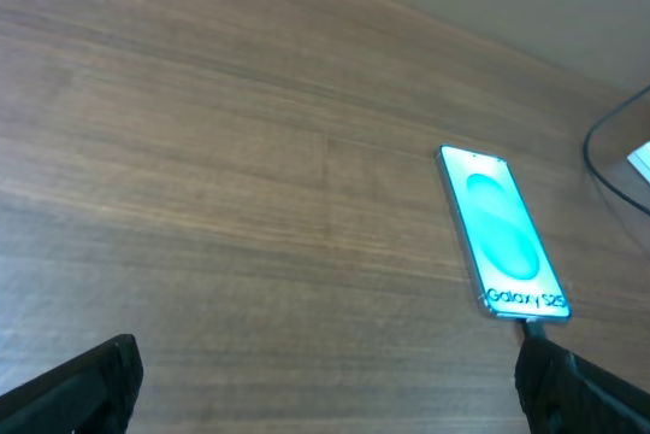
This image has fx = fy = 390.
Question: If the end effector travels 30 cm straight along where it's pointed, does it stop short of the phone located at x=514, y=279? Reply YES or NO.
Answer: NO

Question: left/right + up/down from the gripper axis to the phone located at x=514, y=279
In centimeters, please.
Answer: right 12.0, down 7.8

